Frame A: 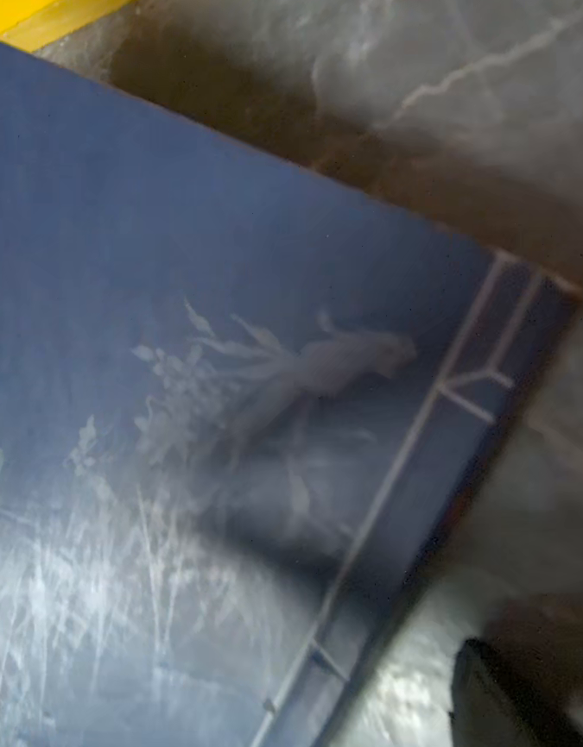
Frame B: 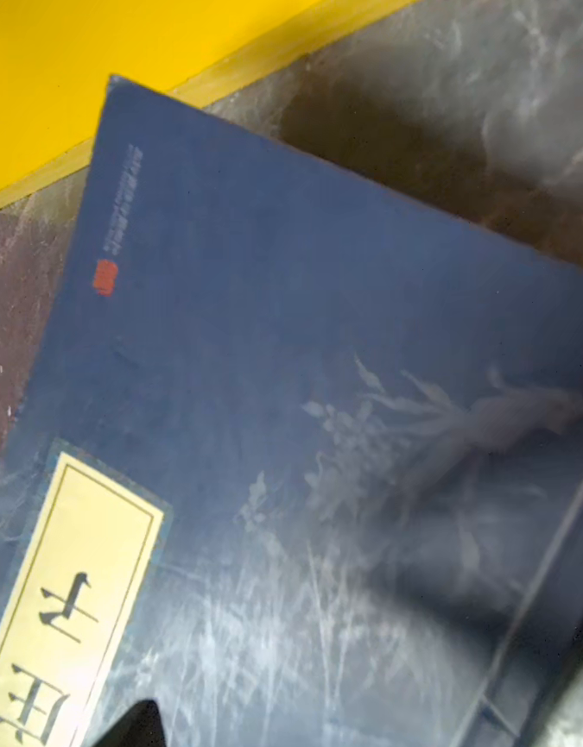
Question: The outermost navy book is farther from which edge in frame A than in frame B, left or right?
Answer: Right.

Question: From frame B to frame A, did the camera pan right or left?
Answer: Right.

